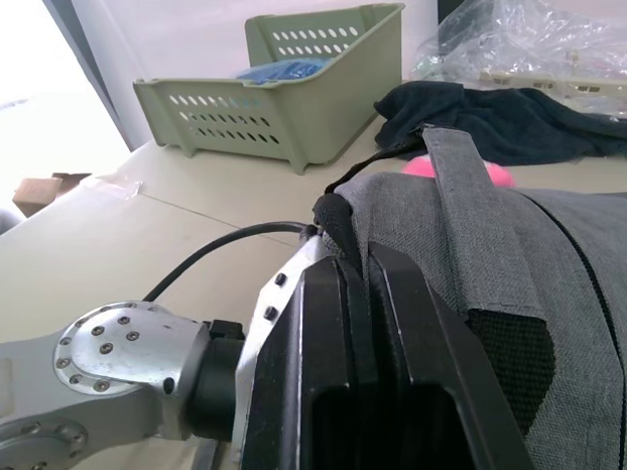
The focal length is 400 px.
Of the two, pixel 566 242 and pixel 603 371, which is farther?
pixel 566 242

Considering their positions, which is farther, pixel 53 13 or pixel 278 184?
pixel 53 13

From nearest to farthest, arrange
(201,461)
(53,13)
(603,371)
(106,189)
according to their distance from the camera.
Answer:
1. (603,371)
2. (201,461)
3. (106,189)
4. (53,13)

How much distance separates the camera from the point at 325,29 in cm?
60.0

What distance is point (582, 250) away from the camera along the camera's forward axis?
11.9 centimetres

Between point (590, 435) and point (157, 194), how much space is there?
51.2cm

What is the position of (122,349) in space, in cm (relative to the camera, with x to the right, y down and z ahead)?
(-8.3, 5.0, 17.0)

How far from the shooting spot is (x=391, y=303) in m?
0.07

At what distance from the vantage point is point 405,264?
0.270ft

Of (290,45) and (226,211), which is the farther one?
(290,45)

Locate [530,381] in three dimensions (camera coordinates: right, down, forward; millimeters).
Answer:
(42, 28, 75)

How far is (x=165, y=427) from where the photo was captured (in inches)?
6.87

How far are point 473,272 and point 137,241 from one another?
0.42 meters

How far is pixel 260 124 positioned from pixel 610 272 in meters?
0.41

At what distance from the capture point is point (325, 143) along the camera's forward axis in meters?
0.46

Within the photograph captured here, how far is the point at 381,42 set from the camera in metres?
0.51

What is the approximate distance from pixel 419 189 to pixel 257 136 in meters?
0.39

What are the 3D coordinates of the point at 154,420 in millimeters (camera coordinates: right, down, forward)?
(-70, 81, 172)

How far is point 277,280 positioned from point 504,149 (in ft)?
1.17

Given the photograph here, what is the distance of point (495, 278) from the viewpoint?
0.09 metres

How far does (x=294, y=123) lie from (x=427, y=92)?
15.4 cm

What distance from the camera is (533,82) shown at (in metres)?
0.43

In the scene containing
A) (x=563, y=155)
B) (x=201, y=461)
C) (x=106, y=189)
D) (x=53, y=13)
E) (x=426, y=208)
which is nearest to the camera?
(x=426, y=208)
